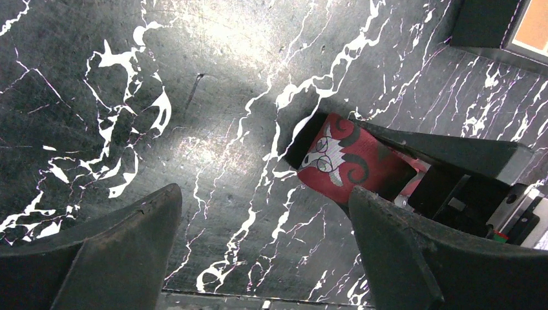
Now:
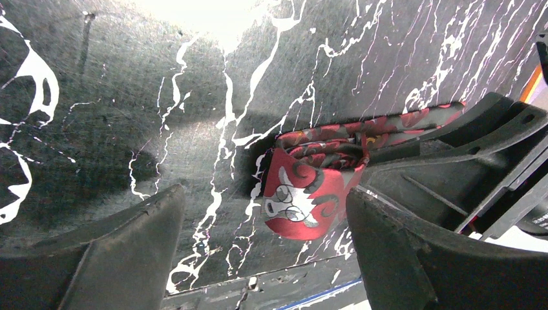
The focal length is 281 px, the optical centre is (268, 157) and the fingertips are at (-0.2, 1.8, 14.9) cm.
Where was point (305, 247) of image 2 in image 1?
[319, 285]
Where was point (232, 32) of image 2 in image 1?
[286, 94]
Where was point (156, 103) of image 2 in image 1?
[225, 134]
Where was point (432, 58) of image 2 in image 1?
[453, 134]
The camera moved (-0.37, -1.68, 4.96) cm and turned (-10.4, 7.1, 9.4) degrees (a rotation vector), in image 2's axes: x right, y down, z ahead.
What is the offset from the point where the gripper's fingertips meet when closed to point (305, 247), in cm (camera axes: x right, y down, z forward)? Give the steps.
Match in image 1: (319, 285)
Lens distortion: small
Corrected for the turn = (319, 285) rotated by (10.4, -7.1, -9.4) degrees = (296, 220)
Parallax in y = 220 − 247 = -27 px
Pixels from centre = 220 − 157 = 63 px
Depth = (focal length × move down − pixels from centre × move ahead) ÷ parallax = (281 × (-1.68) − 63 × 4.96) ÷ (-27) = (-472.08 − 312.48) ÷ (-27) = -784.56 ÷ (-27) = 29.1 cm
Right of the camera = (x − centre x) × depth ÷ focal length = (305 − 268) × 29.1 ÷ 281 = 3.8 cm
Down from the camera = (y − centre y) × depth ÷ focal length = (247 − 157) × 29.1 ÷ 281 = 9.3 cm
Offset = (right, down, depth) − fingertips = (3.8, 9.3, 29.1) − (-0.2, 1.8, 14.9) = (4.0, 7.5, 14.2) cm
Between the fingers? no
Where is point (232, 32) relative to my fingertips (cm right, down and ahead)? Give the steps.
Match in image 1: (286, 94)
Lens distortion: small
Corrected for the turn = (286, 94) rotated by (10.4, -7.1, -9.4) degrees = (236, 38)
Parallax in y = 38 − 32 = 6 px, too small to triangulate
Depth by eye ≈ 14.6 cm
Right of the camera = (x − centre x) × depth ÷ focal length = (232 − 268) × 14.6 ÷ 281 = -1.9 cm
Down from the camera = (y − centre y) × depth ÷ focal length = (32 − 157) × 14.6 ÷ 281 = -6.5 cm
Offset = (right, down, depth) − fingertips = (-1.9, -6.5, 14.6) − (-0.2, 1.8, 14.9) = (-1.7, -8.3, -0.3) cm
Between the fingers? no
